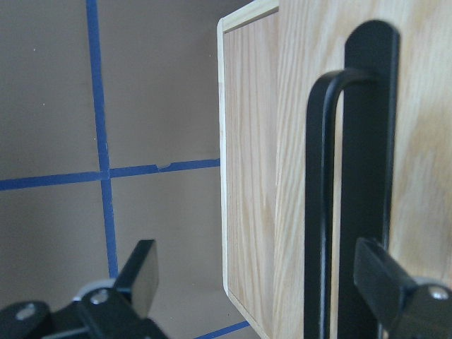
**Move the jaws to point at the handle at column 366, row 140: how far each way? A rough figure will do. Don't use digits.**
right by six centimetres, up by five centimetres

**Robot, how far forward along the gripper's axis is the handle at column 366, row 140 from your fingertips? A rough figure will do. Don't use digits.**
two centimetres

